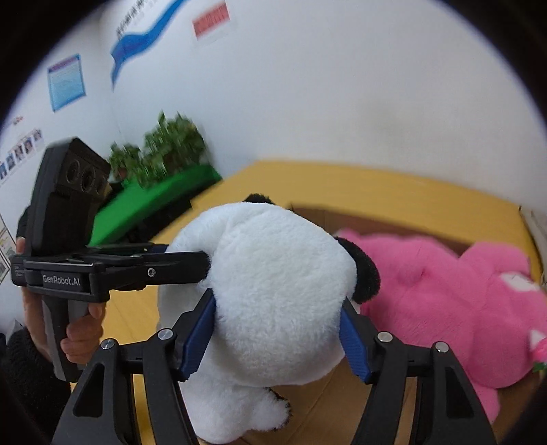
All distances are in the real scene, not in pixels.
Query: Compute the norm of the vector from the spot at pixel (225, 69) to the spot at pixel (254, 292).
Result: around 93.3 cm
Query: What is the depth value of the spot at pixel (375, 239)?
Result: around 25.8 cm
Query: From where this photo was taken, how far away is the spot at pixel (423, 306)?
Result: around 14.4 cm
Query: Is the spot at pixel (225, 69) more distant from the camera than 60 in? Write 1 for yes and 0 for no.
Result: 0
